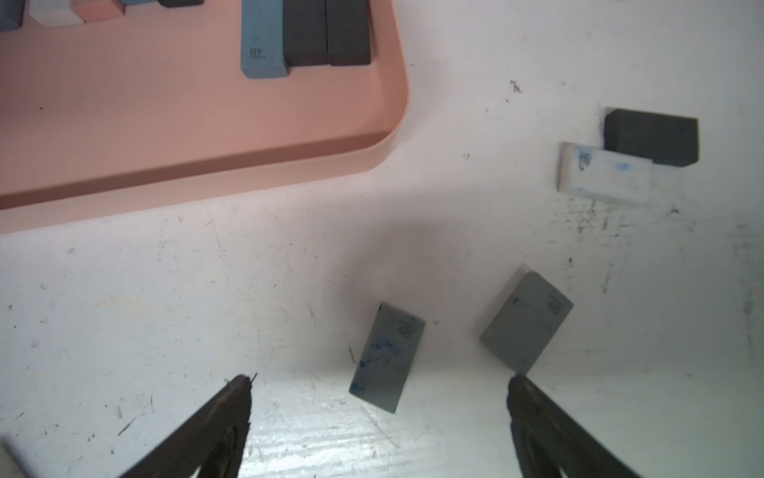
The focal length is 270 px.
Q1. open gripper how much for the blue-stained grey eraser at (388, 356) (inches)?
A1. 1.0 inches.

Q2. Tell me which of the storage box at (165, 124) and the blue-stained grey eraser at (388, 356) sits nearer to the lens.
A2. The blue-stained grey eraser.

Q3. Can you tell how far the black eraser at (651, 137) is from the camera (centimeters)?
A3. 15.0 centimeters.

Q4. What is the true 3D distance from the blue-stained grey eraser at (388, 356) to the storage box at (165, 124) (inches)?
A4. 7.0 inches.

